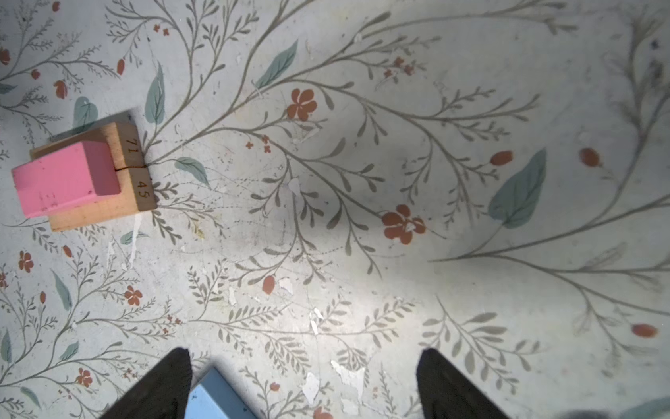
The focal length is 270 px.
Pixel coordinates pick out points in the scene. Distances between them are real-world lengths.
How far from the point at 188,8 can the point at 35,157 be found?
133 mm

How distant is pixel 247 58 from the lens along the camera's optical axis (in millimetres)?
138

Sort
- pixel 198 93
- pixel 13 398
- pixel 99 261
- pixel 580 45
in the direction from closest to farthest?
pixel 580 45 < pixel 198 93 < pixel 99 261 < pixel 13 398

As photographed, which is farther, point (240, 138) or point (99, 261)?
point (99, 261)

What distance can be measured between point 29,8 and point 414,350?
1.013ft

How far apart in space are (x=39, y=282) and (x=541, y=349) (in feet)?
1.073

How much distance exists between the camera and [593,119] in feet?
0.394

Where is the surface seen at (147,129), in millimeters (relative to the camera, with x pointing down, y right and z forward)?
(-46, -116, 152)

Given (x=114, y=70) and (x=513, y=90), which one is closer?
(x=513, y=90)

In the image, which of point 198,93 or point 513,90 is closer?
point 513,90

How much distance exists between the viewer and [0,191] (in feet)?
0.583

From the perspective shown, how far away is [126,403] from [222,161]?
0.367ft

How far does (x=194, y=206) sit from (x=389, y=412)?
155mm

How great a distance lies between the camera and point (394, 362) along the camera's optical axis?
145 mm

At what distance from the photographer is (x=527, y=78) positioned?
12.1 centimetres

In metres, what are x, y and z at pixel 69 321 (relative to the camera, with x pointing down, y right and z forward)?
(0.080, -0.203, 0.181)

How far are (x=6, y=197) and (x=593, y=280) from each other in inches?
14.47

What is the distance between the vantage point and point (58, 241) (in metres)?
0.174

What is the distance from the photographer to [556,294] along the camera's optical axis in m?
0.130

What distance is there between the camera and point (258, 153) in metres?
0.143

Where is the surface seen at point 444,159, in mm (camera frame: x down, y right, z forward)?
(-22, 49, 130)

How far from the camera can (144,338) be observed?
6.74 inches

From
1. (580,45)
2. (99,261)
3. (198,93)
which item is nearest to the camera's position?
(580,45)
